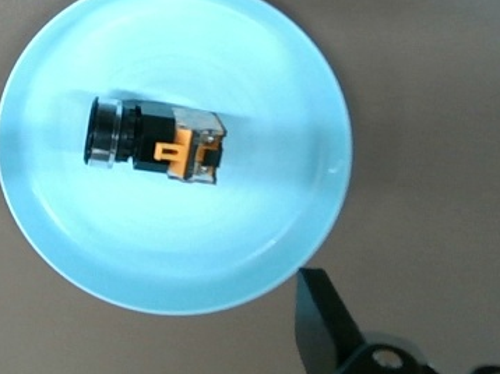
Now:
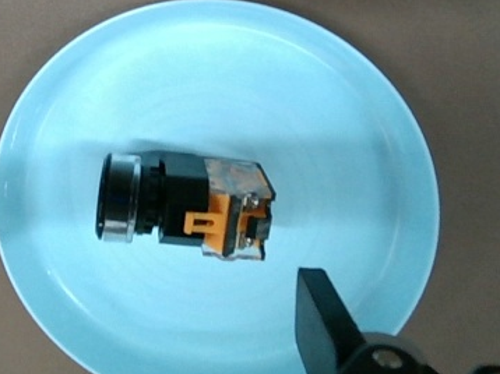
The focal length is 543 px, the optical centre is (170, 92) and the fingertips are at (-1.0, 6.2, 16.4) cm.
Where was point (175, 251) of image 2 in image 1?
[146, 175]
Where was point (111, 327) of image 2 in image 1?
[89, 248]
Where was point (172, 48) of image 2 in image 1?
[151, 16]
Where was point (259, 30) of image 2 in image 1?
[222, 5]
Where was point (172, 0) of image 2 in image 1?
out of view
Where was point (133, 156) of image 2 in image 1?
[116, 100]
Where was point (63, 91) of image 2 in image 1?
[59, 47]
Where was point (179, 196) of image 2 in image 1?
[151, 130]
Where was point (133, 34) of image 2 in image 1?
[120, 2]
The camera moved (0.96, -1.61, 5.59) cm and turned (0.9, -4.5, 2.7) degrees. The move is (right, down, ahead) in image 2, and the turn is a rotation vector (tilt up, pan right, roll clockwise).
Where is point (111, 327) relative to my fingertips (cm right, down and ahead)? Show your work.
In image 1: (89, 248)
Lens distortion: small
Corrected for the turn = (89, 248) rotated by (-0.9, 4.5, -2.7) degrees = (139, 259)
Disparity in y = 259 - 327 = -68 px
Pixels from centre = 259 - 92 = 167 px
Depth = (focal length × move down - pixels from centre × move ahead) / disparity = (543 × (-1.61) - 167 × 5.59) / (-68) = (-874.23 - 933.53) / (-68) = -1807.76 / (-68) = 26.6 cm
Right of the camera = (x - centre x) × depth / focal length = (111 - 170) × 26.6 / 543 = -2.9 cm
Down from the camera = (y - centre y) × depth / focal length = (327 - 92) × 26.6 / 543 = 11.5 cm
From the fingertips = (right, down, depth) - fingertips = (-2.9, 11.5, 26.6) - (-1.0, 6.2, 16.4) = (-1.9, 5.3, 10.2) cm
If I closed now, would that point be between the fingertips? no
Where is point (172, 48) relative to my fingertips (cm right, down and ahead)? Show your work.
In image 1: (151, 16)
Lens distortion: small
Corrected for the turn = (151, 16) rotated by (-0.9, 4.5, -2.7) degrees = (190, 25)
Disparity in y = 25 - 48 = -23 px
Pixels from centre = 25 - 92 = -67 px
Depth = (focal length × move down - pixels from centre × move ahead) / disparity = (543 × (-1.61) - (-67) × 5.59) / (-23) = (-874.23 - (-374.53)) / (-23) = -499.7 / (-23) = 21.7 cm
Right of the camera = (x - centre x) × depth / focal length = (172 - 170) × 21.7 / 543 = 0.1 cm
Down from the camera = (y - centre y) × depth / focal length = (48 - 92) × 21.7 / 543 = -1.8 cm
From the fingertips = (right, down, depth) - fingertips = (0.1, -1.8, 21.7) - (-1.0, 6.2, 16.4) = (1.1, -8.0, 5.3) cm
If I closed now, would that point be between the fingertips? no
